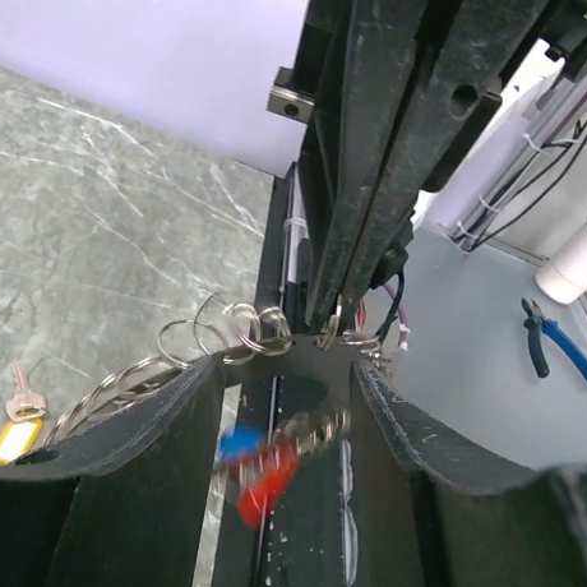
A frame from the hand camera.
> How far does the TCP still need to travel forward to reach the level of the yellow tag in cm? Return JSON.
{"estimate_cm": 6.2}
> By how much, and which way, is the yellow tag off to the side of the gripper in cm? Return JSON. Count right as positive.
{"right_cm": -19.1}
